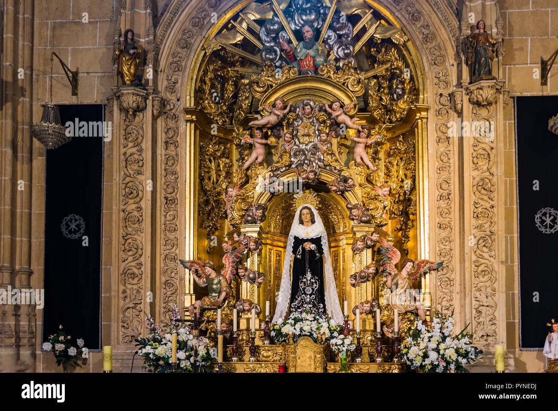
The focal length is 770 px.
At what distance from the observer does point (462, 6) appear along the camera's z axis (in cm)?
1541

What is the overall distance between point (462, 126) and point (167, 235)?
20.3 feet

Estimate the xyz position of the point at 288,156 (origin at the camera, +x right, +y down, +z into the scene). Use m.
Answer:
(0.19, -1.01, 15.88)

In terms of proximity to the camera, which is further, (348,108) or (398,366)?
(348,108)

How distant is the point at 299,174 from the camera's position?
1558 centimetres

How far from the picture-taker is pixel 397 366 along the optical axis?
1342cm

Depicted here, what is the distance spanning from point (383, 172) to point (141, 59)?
5444 mm

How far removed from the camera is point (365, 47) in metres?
16.8

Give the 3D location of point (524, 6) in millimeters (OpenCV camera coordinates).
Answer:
(4950, -4012, 15594)

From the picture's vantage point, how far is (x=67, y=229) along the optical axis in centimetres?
1537

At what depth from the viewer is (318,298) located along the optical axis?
50.2 feet

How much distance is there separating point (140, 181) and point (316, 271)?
154 inches

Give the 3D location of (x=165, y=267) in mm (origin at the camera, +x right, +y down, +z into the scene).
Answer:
(-2243, 1221, 15297)

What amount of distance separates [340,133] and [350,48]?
1865mm

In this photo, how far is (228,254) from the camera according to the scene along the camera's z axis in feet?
50.4

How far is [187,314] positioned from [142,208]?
7.38ft

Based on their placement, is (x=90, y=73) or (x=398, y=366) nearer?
(x=398, y=366)

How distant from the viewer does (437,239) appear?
15023mm

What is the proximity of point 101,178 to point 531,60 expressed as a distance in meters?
8.91

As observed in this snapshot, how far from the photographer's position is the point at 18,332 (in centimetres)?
1483
